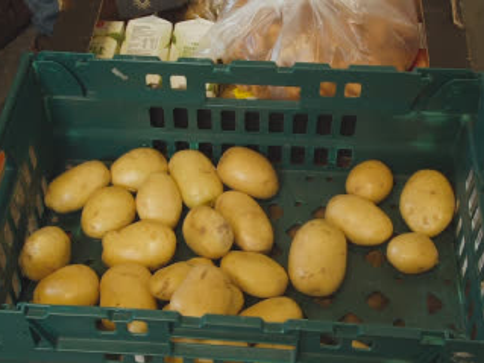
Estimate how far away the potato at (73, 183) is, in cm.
117.6
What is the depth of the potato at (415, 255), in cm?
109.9
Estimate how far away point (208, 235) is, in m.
1.065
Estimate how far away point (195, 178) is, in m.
1.156
